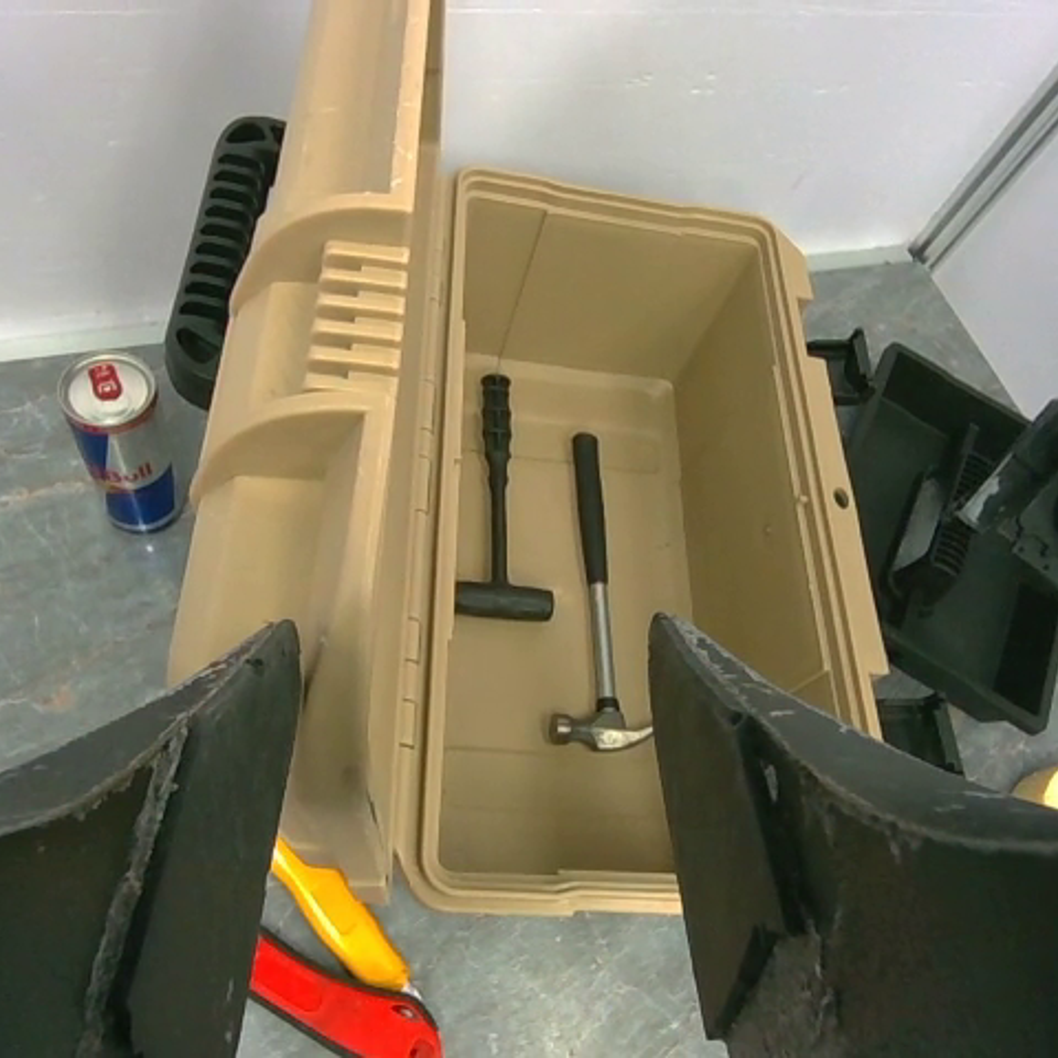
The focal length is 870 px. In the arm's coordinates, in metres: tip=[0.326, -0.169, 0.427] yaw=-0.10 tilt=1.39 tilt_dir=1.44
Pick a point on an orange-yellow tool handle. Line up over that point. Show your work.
Orange-yellow tool handle: pixel (331, 909)
Going straight down, the gripper lands at: (351, 913)
Error right in the picture: about -0.012 m
Error up in the picture: about 0.001 m
Picture right, in the arm's axes = (cos(yaw), sin(yaw)) = (cos(-0.10), sin(-0.10)) = (0.995, -0.100)
Picture up, in the arm's axes = (-sin(yaw), cos(yaw)) = (0.100, 0.995)
Move = error right * picture right + error up * picture up = -0.012 * (0.995, -0.100) + 0.001 * (0.100, 0.995) = (-0.012, 0.002) m
Goal = tip + move = (0.326, -0.169) + (-0.012, 0.002) = (0.314, -0.167) m
Distance to move = sqrt((-0.012)^2 + 0.002^2) = 0.012 m
Already lined up (within 0.02 m)? 0.012 < 0.02, so yes
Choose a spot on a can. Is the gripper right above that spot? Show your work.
Can: pixel (111, 386)
Going straight down, the gripper lands at: (351, 913)
Error right in the picture: about -0.160 m
Error up in the picture: about 0.255 m
Picture right, in the arm's axes = (cos(yaw), sin(yaw)) = (cos(-0.10), sin(-0.10)) = (0.995, -0.100)
Picture up, in the arm's axes = (-sin(yaw), cos(yaw)) = (0.100, 0.995)
Move = error right * picture right + error up * picture up = -0.160 * (0.995, -0.100) + 0.255 * (0.100, 0.995) = (-0.134, 0.270) m
Goal = tip + move = (0.326, -0.169) + (-0.134, 0.270) = (0.192, 0.101) m
Distance to move = sqrt((-0.134)^2 + 0.270^2) = 0.301 m
Lined up (within 0.02 m)? 0.301 >= 0.02, so no
